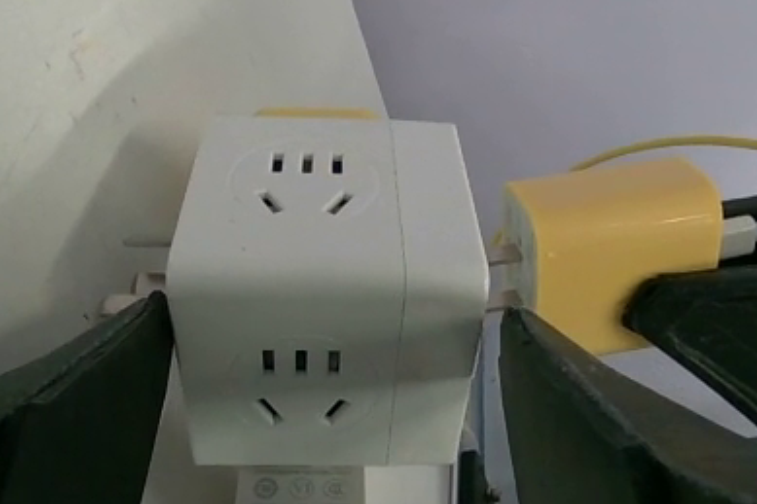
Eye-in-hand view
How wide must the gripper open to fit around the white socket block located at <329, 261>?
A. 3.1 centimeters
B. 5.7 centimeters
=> B. 5.7 centimeters
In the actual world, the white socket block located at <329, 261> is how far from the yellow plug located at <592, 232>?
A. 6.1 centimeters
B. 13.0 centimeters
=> A. 6.1 centimeters
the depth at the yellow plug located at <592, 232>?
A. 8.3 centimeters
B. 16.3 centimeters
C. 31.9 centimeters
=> B. 16.3 centimeters
